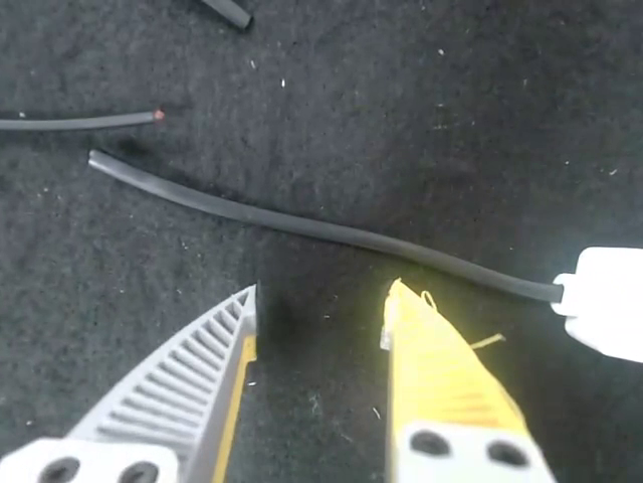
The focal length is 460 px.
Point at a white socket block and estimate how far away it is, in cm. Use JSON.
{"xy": [609, 311], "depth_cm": 12.2}
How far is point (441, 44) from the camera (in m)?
0.128
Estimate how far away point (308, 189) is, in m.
0.130
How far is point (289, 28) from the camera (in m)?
0.125
